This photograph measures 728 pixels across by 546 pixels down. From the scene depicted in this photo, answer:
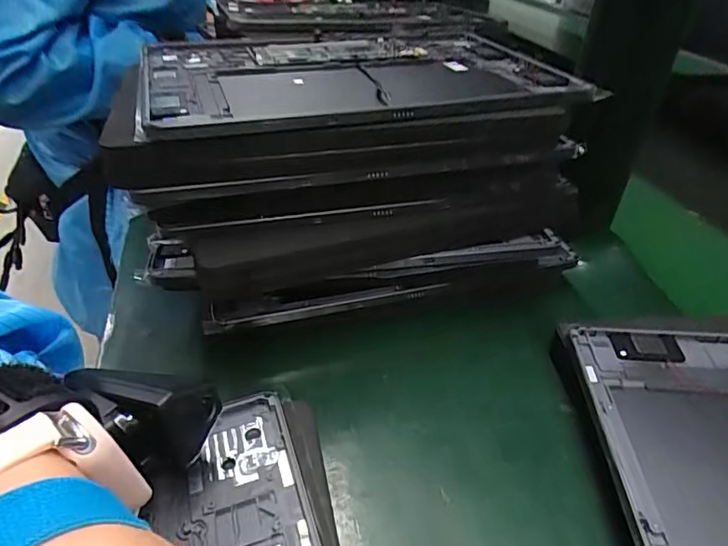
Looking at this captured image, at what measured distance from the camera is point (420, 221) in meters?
0.302

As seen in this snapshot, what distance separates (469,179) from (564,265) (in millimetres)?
111

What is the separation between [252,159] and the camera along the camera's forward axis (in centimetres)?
25.1

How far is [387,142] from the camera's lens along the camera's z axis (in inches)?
10.52

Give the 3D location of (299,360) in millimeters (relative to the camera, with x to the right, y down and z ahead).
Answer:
(-43, 58, 338)

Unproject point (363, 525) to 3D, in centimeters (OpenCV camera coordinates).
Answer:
(0.0, 11.7, 23.4)

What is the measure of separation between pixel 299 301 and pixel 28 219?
2.275ft

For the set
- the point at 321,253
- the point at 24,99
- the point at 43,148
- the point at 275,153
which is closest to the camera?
the point at 275,153

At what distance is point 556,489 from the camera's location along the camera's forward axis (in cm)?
25.3

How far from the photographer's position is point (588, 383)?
0.276 m

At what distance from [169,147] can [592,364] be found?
0.252m

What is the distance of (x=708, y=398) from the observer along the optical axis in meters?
0.268

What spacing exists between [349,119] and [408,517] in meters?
0.197

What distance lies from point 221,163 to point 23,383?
0.418 ft

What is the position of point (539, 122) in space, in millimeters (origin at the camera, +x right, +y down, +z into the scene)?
(97, -83, 280)

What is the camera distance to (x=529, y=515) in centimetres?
24.2

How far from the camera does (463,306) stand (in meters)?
0.344

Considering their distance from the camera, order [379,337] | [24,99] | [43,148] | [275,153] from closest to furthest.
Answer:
[275,153], [379,337], [24,99], [43,148]

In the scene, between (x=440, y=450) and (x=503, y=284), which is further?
(x=503, y=284)

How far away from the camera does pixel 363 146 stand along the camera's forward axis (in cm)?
26.5

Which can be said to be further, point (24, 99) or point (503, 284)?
point (24, 99)

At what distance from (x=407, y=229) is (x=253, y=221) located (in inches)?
3.51

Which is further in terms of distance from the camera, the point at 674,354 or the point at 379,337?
the point at 379,337
